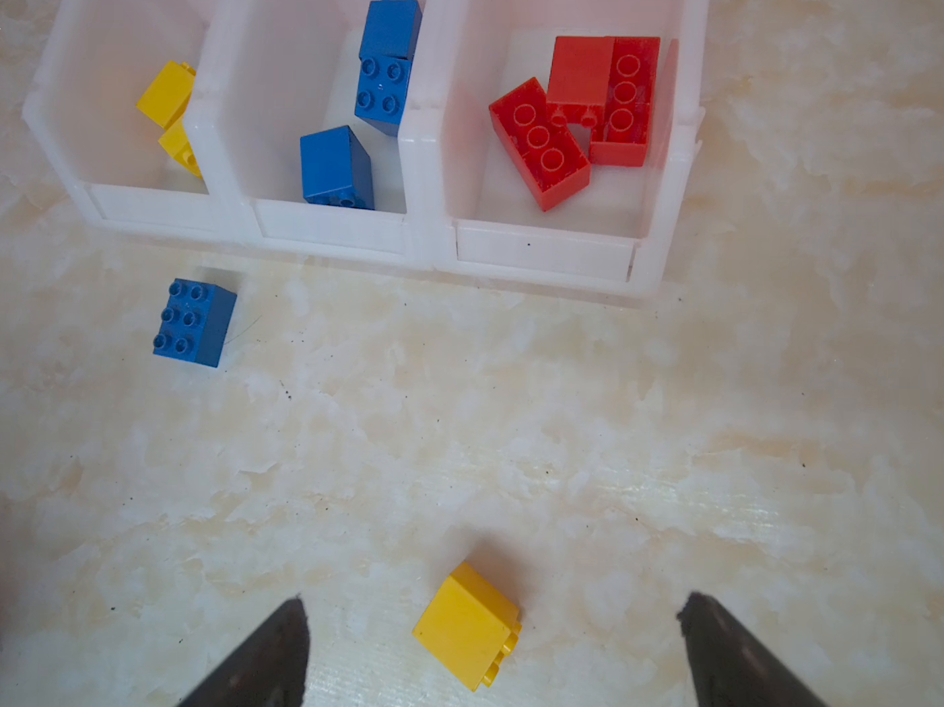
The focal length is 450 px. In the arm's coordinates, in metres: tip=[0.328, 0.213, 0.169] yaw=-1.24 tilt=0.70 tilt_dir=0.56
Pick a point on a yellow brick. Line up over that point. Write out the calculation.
Yellow brick: at (468, 633)
Going straight down, the gripper lands at: (544, 530)
Offset right in the image ~ -0.034 m
Offset up in the image ~ -0.040 m
Image right, in the arm's axes = (cos(yaw), sin(yaw)) = (cos(-1.24), sin(-1.24)) = (0.325, -0.946)
Image up, in the arm's axes = (-sin(yaw), cos(yaw)) = (0.946, 0.325)
Move = offset right * image right + offset up * image up = -0.034 * (0.325, -0.946) + (-0.040) * (0.946, 0.325) = (-0.049, 0.019) m
Goal = tip + move = (0.328, 0.213) + (-0.049, 0.019) = (0.279, 0.232) m
Distance to move = sqrt((-0.049)**2 + 0.019**2) = 0.053 m
Already lined up (within 0.02 m)? 0.053 >= 0.02, so no
